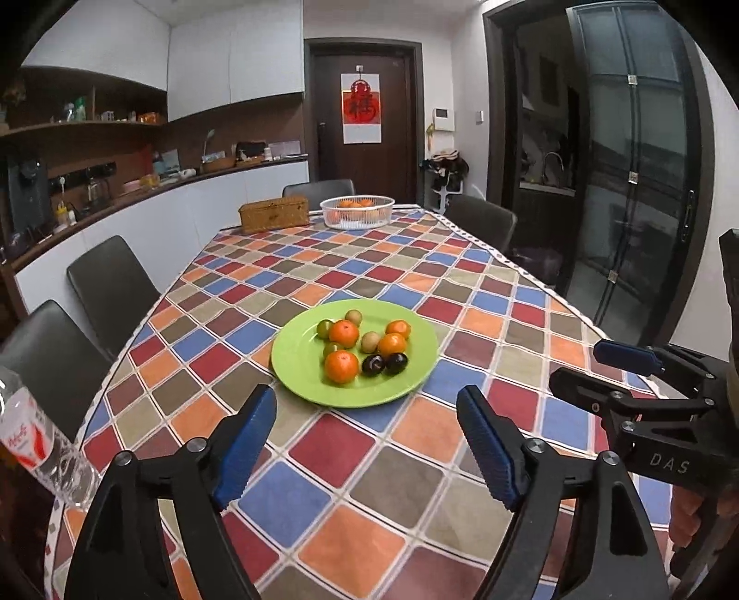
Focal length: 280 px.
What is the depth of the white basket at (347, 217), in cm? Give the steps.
Actual span ≈ 23.6 cm
Edges: (322, 213), (391, 211)
Span in the image = sqrt((391 - 322)^2 + (213 - 211)^2) = 69 px
Depth = focal length * actual span / span in the image = 280 * 23.6 / 69 = 95.8 cm
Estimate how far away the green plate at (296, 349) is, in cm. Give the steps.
Actual span ≈ 21.9 cm
Edges: (271, 353), (437, 353)
Span in the image = 437 - 271 = 166 px
Depth = focal length * actual span / span in the image = 280 * 21.9 / 166 = 36.9 cm
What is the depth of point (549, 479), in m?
0.061
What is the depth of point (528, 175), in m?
2.249
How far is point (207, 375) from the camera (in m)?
0.355
